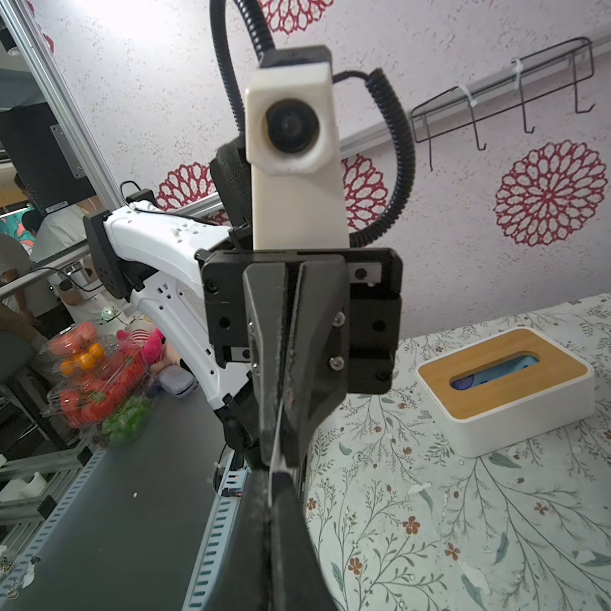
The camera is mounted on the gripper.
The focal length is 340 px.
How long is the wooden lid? Approx. 17.0 centimeters.
